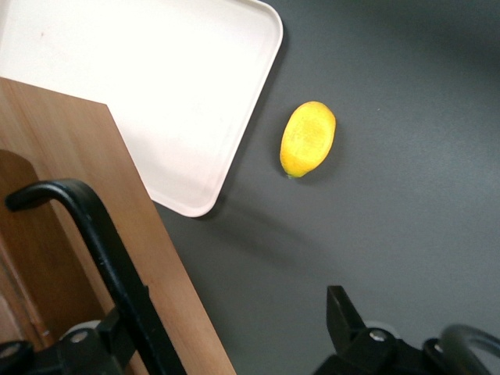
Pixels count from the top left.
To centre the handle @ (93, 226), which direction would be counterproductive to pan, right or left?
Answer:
right
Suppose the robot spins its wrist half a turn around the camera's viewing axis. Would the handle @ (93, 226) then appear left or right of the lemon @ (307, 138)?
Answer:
right
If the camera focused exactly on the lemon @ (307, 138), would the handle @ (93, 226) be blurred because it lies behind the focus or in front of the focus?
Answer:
in front of the focus
